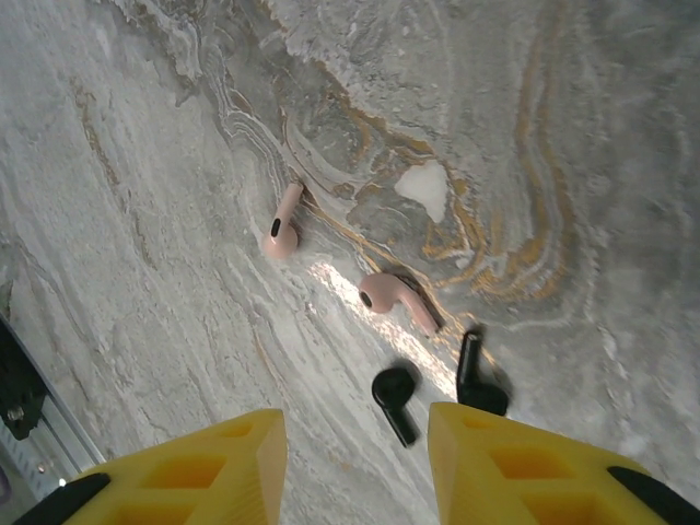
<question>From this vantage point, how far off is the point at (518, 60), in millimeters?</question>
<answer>130 millimeters</answer>
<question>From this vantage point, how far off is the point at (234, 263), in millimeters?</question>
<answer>206 millimeters</answer>
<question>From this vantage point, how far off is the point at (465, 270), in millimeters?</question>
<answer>149 millimeters</answer>
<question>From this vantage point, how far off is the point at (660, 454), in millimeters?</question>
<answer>127 millimeters</answer>
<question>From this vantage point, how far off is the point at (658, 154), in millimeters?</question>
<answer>116 millimeters</answer>
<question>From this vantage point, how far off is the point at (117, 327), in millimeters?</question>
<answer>267 millimeters</answer>
